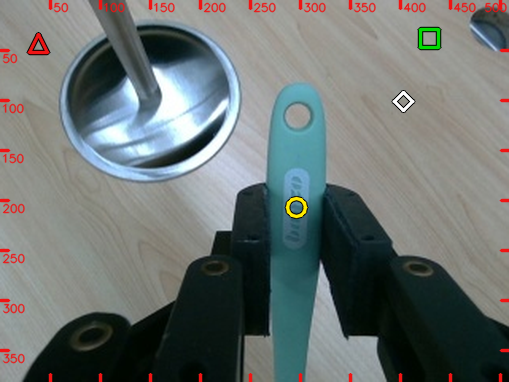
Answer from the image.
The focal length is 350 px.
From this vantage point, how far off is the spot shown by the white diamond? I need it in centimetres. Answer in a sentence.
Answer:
The camera is separated from the spot shown by the white diamond by 30.3 cm.
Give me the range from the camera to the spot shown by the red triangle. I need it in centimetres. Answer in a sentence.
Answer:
Along the camera's viewing axis, the spot shown by the red triangle is 30.2 cm out.
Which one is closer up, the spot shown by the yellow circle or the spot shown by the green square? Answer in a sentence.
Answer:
Of the spot shown by the yellow circle and the spot shown by the green square, the shallower in depth is the spot shown by the yellow circle.
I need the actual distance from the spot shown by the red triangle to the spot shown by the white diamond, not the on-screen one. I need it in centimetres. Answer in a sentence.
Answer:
A string stretched from the spot shown by the red triangle to the spot shown by the white diamond would measure 32.2 cm.
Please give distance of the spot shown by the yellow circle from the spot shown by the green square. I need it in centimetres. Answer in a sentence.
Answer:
A string stretched from the spot shown by the yellow circle to the spot shown by the green square would measure 30.8 cm.
